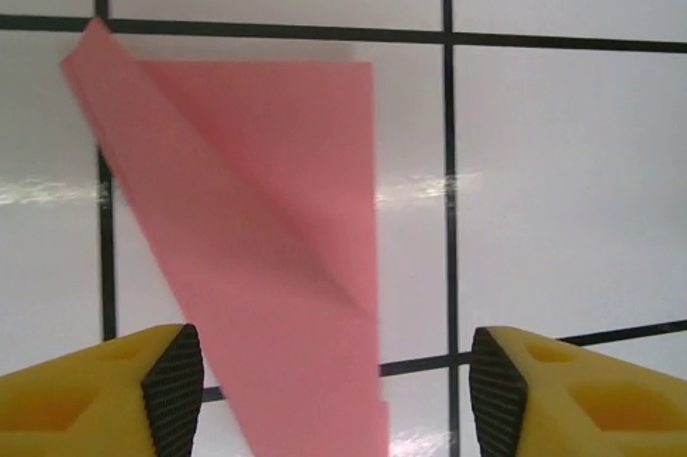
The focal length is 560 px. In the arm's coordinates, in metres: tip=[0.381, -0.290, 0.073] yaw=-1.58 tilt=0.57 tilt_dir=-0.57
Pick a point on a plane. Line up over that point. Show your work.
Plane: at (261, 229)
Going straight down, the gripper lands at: (261, 275)
Gap right in the picture ≈ 0.000 m
Gap up in the picture ≈ 0.012 m
Picture right, in the arm's axes = (cos(yaw), sin(yaw)) = (cos(-1.58), sin(-1.58)) = (-0.009, -1.000)
Picture up, in the arm's axes = (-sin(yaw), cos(yaw)) = (1.000, -0.009)
Move = gap right × picture right + gap up × picture up = 0.000 × (-0.009, -1.000) + 0.012 × (1.000, -0.009) = (0.012, 0.000) m
New position = tip + move = (0.381, -0.290) + (0.012, 0.000) = (0.393, -0.290) m
Length of the move = √(0.012² + 0.000²) = 0.012 m
Lined up before the move (within 0.02 m)? 0.012 < 0.02, so yes
